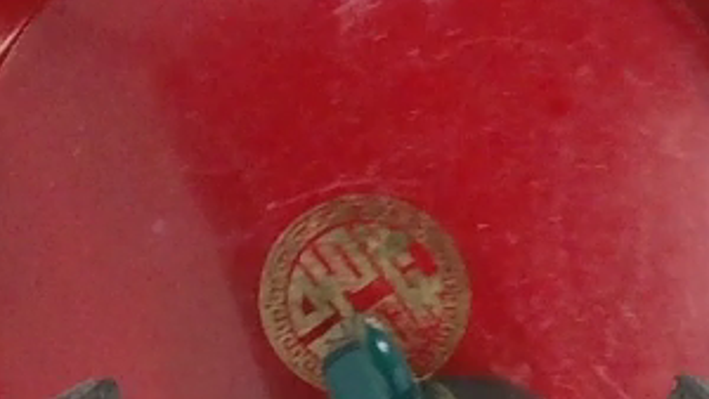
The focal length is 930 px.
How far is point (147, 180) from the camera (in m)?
0.306
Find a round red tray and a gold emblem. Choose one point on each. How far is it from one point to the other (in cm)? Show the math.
Round red tray: pixel (327, 62), depth ≈ 29.8 cm
Gold emblem: pixel (362, 256), depth ≈ 31.1 cm
Difference in the image plane ≈ 6.3 cm
Depth difference = 31.1 - 29.8 = 1.3 cm
Total distance = √(difference in the image plane² + depth difference²) = √(6.3² + 1.3²) = 6.4 cm
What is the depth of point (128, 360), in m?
0.319
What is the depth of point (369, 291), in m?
0.314
